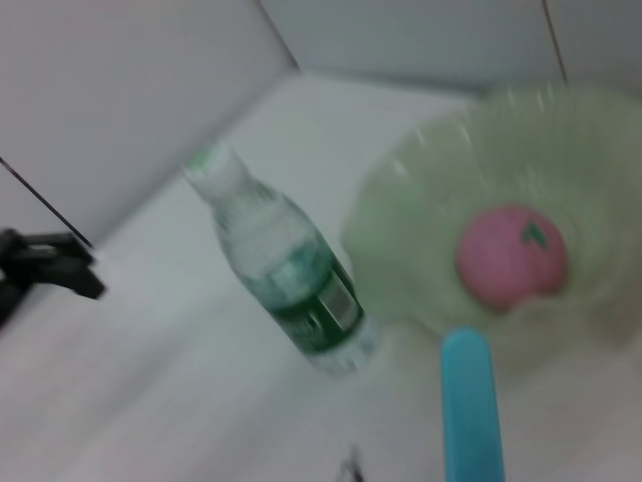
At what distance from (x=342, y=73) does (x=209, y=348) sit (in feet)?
1.293

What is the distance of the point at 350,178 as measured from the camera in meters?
0.591

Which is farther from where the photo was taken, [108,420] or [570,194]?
[108,420]

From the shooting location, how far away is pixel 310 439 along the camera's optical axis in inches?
15.86

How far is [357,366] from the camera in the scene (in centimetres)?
42.5

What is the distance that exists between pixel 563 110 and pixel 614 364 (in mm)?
185

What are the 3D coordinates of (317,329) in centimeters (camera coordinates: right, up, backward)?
(-0.7, -5.6, -39.3)

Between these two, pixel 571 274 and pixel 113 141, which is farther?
pixel 113 141

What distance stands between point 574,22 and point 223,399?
1.261ft

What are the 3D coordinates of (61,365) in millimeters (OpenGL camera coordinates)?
(-265, -122, -611)

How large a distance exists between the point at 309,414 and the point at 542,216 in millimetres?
201

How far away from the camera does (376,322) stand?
0.442 metres

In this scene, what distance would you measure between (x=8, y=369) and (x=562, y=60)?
62.1 cm

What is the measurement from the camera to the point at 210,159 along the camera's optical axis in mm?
337

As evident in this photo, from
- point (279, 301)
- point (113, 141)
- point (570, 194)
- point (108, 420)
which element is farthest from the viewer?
point (113, 141)

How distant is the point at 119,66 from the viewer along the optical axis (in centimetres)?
71.6

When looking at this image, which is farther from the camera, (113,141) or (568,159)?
(113,141)

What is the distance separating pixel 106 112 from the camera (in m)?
0.728

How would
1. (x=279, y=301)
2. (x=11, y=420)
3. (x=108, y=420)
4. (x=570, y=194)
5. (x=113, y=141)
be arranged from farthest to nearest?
(x=113, y=141)
(x=11, y=420)
(x=108, y=420)
(x=570, y=194)
(x=279, y=301)

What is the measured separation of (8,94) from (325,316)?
0.489m

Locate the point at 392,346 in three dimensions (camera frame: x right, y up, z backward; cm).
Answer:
(4.5, -7.3, -42.3)

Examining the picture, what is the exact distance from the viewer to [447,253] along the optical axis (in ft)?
1.482

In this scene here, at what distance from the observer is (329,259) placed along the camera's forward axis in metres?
0.385
